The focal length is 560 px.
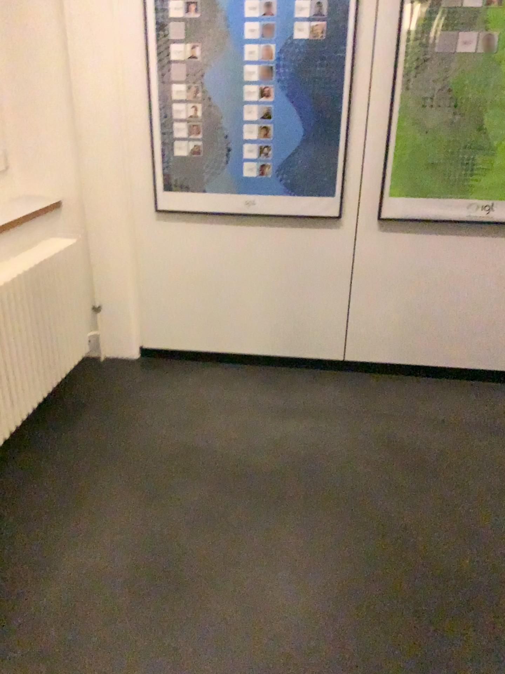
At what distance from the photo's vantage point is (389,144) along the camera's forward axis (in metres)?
2.56

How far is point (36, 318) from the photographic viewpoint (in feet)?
7.64

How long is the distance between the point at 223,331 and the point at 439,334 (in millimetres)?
1137

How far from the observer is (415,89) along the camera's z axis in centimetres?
244

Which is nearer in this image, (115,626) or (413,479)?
(115,626)

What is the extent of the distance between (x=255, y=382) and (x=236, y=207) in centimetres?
89

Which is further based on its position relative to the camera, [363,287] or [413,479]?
[363,287]

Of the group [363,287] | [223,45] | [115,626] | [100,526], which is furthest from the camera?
[363,287]

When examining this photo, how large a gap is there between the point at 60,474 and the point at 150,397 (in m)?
0.65

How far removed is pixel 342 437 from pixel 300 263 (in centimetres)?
92

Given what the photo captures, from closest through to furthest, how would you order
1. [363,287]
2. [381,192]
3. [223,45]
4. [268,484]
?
[268,484], [223,45], [381,192], [363,287]

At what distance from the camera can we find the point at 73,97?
263 cm

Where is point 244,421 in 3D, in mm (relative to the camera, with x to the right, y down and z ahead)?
(-31, 419, 2559)

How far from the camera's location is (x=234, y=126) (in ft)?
8.52

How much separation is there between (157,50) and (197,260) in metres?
0.99

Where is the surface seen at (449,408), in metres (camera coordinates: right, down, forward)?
(0.96, 0.38, 2.70)

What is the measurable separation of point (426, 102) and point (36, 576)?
7.82 ft

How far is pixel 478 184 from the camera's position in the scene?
2.56m

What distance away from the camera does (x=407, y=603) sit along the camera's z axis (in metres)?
1.67

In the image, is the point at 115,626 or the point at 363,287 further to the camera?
the point at 363,287

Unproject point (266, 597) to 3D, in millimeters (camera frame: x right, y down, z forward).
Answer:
(42, 800, 1672)

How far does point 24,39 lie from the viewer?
99.7 inches

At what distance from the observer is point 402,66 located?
2420mm
